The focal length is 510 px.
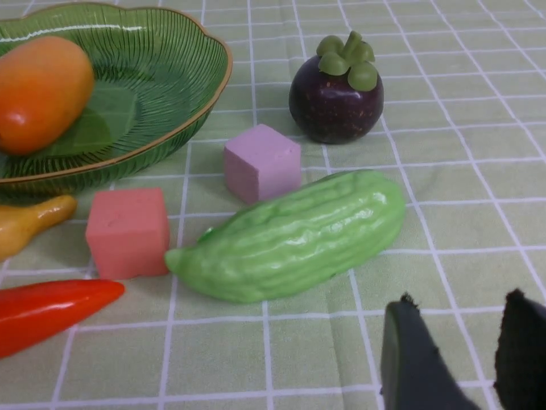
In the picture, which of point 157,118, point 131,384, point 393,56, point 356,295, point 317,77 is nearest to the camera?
point 131,384

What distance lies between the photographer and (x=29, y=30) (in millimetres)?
445

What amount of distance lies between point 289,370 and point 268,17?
1.314 feet

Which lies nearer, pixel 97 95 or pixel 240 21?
pixel 97 95

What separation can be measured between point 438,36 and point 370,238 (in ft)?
1.007

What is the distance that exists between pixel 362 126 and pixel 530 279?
0.464ft

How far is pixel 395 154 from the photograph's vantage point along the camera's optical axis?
364 millimetres

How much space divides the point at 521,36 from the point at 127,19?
0.359m

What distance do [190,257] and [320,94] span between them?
15.5 centimetres

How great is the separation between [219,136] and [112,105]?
100 millimetres

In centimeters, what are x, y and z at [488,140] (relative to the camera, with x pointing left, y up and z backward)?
(-15.2, 4.5, -37.2)

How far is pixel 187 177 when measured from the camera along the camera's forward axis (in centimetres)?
35.0

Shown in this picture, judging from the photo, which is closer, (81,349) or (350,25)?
(81,349)

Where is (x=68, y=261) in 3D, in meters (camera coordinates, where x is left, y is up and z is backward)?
(0.118, -0.033, -0.296)

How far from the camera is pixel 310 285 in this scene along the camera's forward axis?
0.264 metres

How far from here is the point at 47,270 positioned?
291 mm

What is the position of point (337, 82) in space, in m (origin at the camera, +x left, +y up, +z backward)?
(-0.042, 0.080, -0.340)

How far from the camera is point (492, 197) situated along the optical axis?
329mm

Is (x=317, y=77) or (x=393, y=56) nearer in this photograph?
(x=317, y=77)

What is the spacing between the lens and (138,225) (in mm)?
265

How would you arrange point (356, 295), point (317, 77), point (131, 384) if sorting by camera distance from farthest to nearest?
point (317, 77) > point (356, 295) > point (131, 384)

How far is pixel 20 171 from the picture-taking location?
1.159ft

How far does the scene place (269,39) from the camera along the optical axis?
1.647 ft
